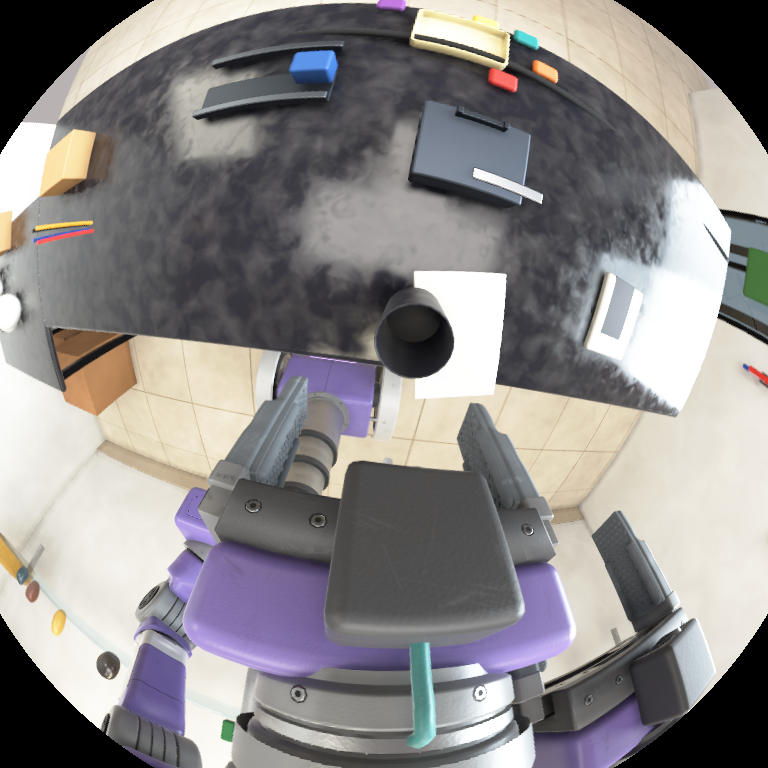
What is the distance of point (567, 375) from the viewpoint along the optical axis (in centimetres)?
46.3

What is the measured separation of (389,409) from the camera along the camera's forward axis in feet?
3.140

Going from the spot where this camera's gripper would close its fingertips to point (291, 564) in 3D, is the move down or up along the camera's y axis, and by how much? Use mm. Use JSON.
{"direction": "down", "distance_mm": 25}

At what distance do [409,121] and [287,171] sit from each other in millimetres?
199

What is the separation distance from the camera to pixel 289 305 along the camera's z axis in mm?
401

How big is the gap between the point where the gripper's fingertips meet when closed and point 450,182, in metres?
0.316

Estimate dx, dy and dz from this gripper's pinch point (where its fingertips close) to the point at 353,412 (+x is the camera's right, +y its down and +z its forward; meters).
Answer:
(-0.109, 0.084, 0.781)

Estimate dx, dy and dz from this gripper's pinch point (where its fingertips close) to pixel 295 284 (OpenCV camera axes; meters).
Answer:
(-0.140, -0.171, 0.228)

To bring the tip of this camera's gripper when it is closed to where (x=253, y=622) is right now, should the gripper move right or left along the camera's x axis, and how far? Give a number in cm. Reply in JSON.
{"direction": "left", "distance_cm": 2.7}

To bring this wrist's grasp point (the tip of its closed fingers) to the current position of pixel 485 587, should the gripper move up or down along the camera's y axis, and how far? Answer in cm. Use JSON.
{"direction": "down", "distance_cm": 1.6}

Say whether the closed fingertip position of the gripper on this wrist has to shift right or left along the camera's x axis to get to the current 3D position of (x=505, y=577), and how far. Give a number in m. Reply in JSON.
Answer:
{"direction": "right", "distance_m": 0.018}

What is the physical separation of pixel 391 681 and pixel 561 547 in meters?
2.446

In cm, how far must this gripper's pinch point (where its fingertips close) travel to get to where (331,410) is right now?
72.8

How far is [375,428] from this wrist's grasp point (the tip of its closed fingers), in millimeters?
853

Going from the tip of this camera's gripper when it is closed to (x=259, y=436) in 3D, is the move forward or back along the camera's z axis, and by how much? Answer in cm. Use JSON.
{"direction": "back", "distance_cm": 6.1}

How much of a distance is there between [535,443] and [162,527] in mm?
2542

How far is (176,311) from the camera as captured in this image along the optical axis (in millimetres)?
392

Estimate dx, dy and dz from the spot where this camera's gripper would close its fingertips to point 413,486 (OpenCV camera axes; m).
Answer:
(0.004, 0.004, -0.108)

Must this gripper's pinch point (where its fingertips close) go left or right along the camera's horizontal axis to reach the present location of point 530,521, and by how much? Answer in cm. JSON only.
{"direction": "right", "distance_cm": 4.4}

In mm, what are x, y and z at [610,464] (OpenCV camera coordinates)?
(1964, 698, 1684)
